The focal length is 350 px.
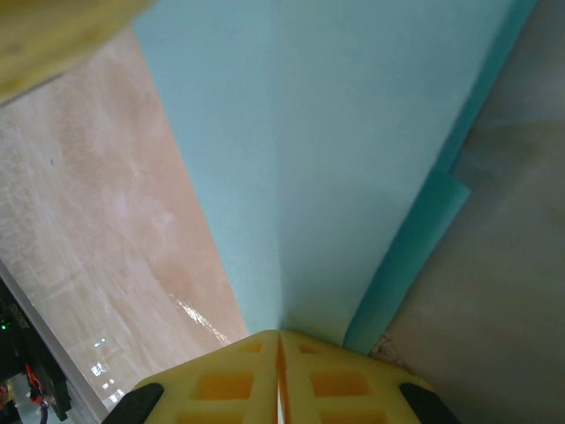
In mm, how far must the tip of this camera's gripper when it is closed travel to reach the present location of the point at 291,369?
25

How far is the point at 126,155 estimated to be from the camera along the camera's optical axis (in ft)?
0.40

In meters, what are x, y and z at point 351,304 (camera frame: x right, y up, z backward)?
(0.015, -0.019, -0.073)

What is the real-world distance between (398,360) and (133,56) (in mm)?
106

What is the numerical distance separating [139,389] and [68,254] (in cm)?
16.9

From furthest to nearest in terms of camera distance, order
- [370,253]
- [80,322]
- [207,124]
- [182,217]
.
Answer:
[80,322] > [182,217] > [207,124] > [370,253]

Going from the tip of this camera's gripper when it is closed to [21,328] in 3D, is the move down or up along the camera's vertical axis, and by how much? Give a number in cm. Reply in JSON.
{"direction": "down", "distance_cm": 7.6}

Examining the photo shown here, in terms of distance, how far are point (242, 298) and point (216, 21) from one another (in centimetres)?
7.0

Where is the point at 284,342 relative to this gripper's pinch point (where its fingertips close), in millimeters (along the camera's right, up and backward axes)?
(0, 6, 13)

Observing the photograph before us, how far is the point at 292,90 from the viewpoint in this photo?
6.8 cm

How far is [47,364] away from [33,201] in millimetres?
187

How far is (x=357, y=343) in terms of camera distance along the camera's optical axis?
7.6cm

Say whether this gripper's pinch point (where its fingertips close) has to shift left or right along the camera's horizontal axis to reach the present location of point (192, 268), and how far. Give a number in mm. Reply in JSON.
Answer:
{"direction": "left", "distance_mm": 30}

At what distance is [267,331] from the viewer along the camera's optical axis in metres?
0.09

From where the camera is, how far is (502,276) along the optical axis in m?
0.05

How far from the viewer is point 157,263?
128mm

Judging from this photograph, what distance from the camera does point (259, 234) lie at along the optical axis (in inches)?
3.39

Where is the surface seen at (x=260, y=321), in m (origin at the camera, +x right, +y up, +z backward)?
(-0.006, -0.029, -0.097)

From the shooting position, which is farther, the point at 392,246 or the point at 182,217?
the point at 182,217

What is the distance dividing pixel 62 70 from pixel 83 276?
111 millimetres

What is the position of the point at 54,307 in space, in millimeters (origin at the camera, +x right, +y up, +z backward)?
(-174, -70, -262)

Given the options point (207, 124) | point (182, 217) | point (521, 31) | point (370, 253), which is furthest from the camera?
point (182, 217)

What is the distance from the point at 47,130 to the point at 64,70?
4.8 centimetres

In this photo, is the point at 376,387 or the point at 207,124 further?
the point at 207,124

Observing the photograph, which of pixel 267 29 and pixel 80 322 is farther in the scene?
pixel 80 322

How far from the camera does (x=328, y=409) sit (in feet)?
0.19

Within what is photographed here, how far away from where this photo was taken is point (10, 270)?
13.50 inches
